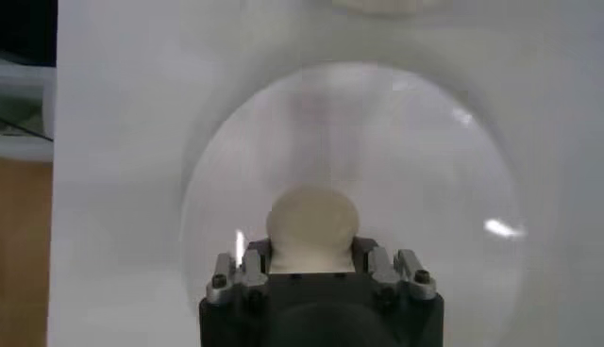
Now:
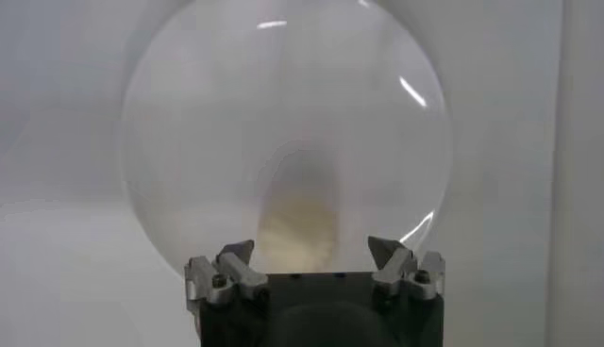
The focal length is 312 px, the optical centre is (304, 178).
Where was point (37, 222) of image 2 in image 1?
[93, 311]
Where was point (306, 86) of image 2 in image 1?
[374, 162]
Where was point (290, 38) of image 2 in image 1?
[357, 112]
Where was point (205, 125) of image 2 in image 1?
[267, 208]
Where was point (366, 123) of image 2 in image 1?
[441, 200]
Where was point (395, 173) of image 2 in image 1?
[475, 256]
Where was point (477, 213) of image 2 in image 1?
[572, 300]
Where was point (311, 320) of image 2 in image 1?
on the gripper
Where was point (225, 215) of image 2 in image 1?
hidden
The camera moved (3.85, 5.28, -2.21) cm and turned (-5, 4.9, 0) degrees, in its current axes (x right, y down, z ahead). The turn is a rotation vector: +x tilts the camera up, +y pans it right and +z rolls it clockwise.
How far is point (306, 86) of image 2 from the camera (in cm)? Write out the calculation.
Same point in image 1: (374, 162)
Lens distortion: small
With the camera's turn undone = (374, 162) rotated by (5, -4.9, 0) degrees = (347, 135)
Parallax in y = 135 − 86 = 49 px
Pixels from centre = 135 − 178 = -43 px
Depth = (focal length × move down − pixels from centre × move ahead) / parallax = (312 × 5.28 − (-43) × (-2.21)) / 49 = (1647.36 − 95.03) / 49 = 1552.33 / 49 = 31.7 cm
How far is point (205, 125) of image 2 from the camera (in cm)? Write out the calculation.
Same point in image 1: (267, 208)
Lens distortion: small
With the camera's turn undone = (267, 208) rotated by (5, -4.9, 0) degrees = (240, 181)
Parallax in y = 181 − 125 = 56 px
Pixels from centre = 181 − 178 = 3 px
Depth = (focal length × move down − pixels from centre × move ahead) / parallax = (312 × 5.28 − 3 × (-2.21)) / 56 = (1647.36 − (-6.63)) / 56 = 1653.99 / 56 = 29.5 cm
